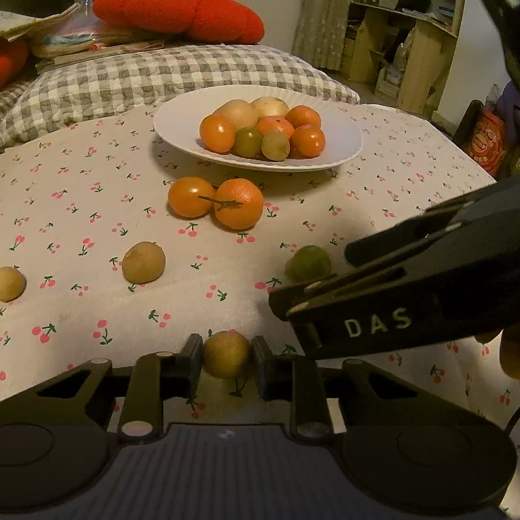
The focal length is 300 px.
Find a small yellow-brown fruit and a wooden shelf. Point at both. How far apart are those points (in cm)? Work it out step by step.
Small yellow-brown fruit: pixel (227, 353), depth ~ 13.8 cm
Wooden shelf: pixel (419, 52), depth ~ 114.5 cm
Difference across the image ~ 183.2 cm
Depth difference = 114.5 - 13.8 = 100.7 cm
Straight-line distance = sqrt(difference across the image**2 + depth difference**2) = sqrt(183.2**2 + 100.7**2) = 209.1 cm
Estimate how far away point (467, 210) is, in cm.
10.0
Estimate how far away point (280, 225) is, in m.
0.230
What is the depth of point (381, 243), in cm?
15.7
